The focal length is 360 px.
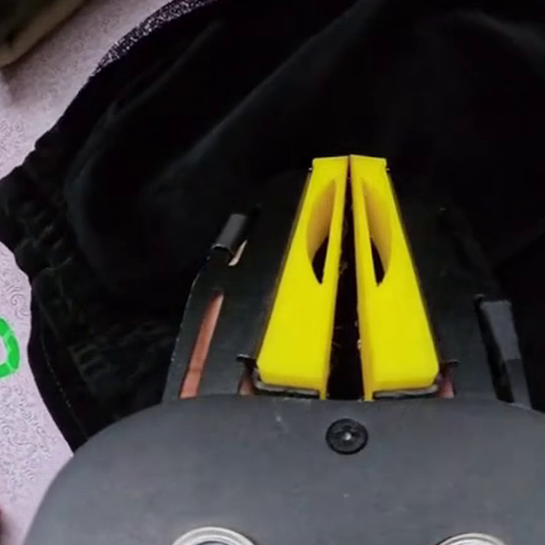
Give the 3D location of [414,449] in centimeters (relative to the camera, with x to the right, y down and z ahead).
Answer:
(2.1, 3.0, 5.2)

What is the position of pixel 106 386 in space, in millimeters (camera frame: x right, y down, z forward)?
(-81, 59, 169)

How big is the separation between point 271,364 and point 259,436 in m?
0.017

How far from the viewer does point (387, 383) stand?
6.7 centimetres

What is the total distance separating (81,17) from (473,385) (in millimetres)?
329

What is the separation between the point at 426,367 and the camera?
67 mm

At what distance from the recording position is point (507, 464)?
1.84 inches

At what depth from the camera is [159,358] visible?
174 millimetres

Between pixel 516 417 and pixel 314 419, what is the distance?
0.034 m

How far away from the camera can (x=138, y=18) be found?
8.49 inches

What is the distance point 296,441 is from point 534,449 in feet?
0.128

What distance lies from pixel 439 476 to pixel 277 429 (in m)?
0.026

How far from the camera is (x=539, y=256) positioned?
7.75 inches

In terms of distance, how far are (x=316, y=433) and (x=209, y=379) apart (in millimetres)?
25

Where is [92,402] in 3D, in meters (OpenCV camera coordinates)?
(-0.094, 0.072, 0.177)

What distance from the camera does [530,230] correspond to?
0.628 ft

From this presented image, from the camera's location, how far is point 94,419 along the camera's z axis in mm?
180

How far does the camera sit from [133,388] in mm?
171
